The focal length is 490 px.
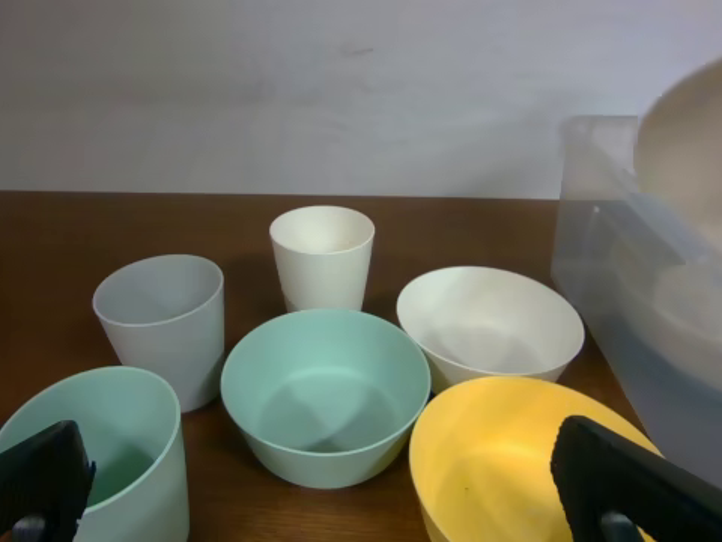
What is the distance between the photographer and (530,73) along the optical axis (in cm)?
55.2

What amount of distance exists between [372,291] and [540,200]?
293 mm

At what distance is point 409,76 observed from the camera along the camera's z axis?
21.92 inches

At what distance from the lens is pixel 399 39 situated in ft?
1.768

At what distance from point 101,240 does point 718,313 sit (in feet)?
1.755

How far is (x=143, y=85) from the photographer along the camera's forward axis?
56.9 cm

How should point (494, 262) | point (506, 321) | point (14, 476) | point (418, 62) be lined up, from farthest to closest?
point (418, 62)
point (494, 262)
point (506, 321)
point (14, 476)

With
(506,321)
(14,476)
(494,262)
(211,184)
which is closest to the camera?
(14,476)

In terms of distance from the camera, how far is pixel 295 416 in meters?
0.305

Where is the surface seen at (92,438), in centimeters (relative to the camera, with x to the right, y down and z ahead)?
(-13.4, 8.3, 23.2)

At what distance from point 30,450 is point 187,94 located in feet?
1.886

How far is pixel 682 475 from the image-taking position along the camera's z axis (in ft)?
0.237

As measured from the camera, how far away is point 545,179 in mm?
608

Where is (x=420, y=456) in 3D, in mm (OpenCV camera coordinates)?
(29, 91, 242)

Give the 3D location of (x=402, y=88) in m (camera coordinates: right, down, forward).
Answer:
(0.046, -0.209, 0.563)

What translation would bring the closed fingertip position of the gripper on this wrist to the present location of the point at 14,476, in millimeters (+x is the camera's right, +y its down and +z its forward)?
(-45, -3, -26)

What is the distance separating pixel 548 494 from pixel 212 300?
0.211 metres

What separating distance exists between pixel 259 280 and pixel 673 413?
326 millimetres

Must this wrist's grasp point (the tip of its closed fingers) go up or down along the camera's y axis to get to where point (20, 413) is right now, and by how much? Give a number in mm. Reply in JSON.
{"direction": "down", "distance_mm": 27}

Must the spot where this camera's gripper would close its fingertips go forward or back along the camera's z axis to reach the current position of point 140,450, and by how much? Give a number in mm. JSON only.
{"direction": "forward", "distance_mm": 147}

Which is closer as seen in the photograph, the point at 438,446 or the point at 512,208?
the point at 438,446

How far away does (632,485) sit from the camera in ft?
0.248

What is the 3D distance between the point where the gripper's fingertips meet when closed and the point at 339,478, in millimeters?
166

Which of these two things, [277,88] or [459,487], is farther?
[277,88]

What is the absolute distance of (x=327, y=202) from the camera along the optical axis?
607 millimetres

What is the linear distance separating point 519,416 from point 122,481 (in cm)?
21.8
